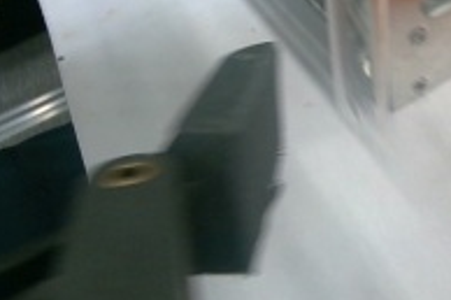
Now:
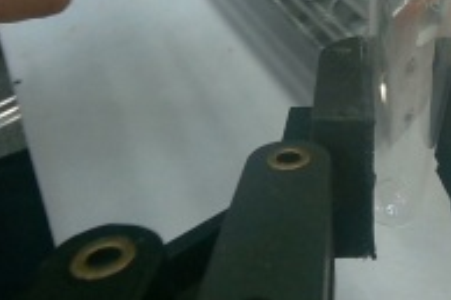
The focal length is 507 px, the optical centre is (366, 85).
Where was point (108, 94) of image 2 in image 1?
[142, 68]
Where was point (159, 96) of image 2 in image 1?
[187, 70]
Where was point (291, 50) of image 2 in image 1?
[309, 30]
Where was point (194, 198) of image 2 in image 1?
hidden
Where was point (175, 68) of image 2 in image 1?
[203, 46]
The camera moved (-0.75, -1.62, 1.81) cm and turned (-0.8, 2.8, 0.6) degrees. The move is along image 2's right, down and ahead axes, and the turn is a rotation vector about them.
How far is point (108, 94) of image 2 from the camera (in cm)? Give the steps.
In image 1: (142, 68)
Lens distortion: small
Corrected for the turn = (142, 68) rotated by (0.8, -2.8, -0.6) degrees = (111, 63)
Shift in y = 63 - 94 = -31 px
Pixels from centre = 63 - 85 = -22 px
Depth = (focal length * move down - pixels from centre * move ahead) / shift = (507 * (-1.62) - (-22) * 1.81) / (-31) = (-821.34 - (-39.82)) / (-31) = -781.52 / (-31) = 25.2 cm
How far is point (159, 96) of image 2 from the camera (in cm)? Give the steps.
In image 1: (187, 70)
Lens distortion: small
Corrected for the turn = (187, 70) rotated by (0.8, -2.8, -0.6) degrees = (158, 65)
Shift in y = 65 - 96 = -31 px
Pixels from centre = 65 - 85 = -20 px
Depth = (focal length * move down - pixels from centre * move ahead) / shift = (507 * (-1.62) - (-20) * 1.81) / (-31) = (-821.34 - (-36.2)) / (-31) = -785.14 / (-31) = 25.3 cm
